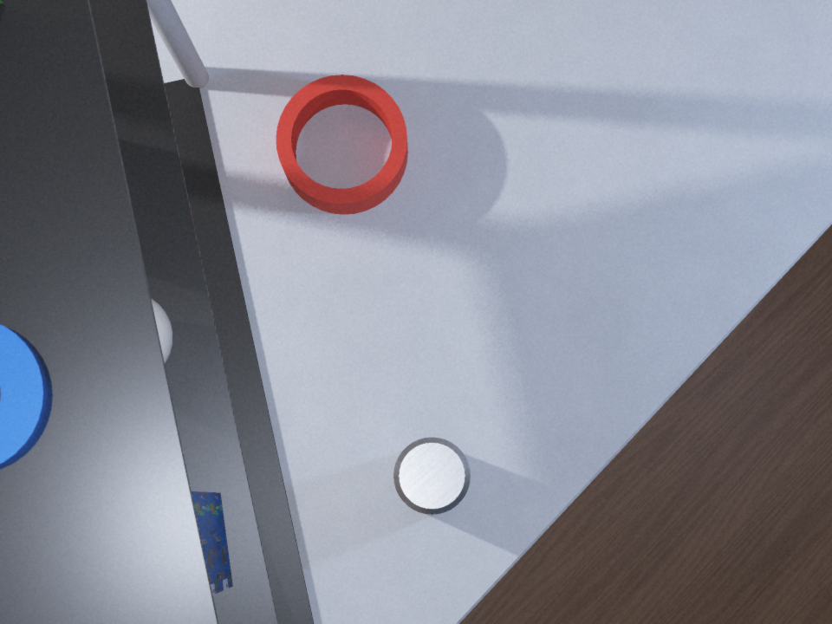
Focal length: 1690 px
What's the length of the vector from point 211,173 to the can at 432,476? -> 0.32m.
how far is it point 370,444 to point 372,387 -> 0.04m.
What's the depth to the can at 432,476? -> 1.16m.
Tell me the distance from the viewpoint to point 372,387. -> 1.30m.
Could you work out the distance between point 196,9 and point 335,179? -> 0.18m.
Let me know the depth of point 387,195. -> 1.31m.
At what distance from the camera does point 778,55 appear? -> 1.33m.
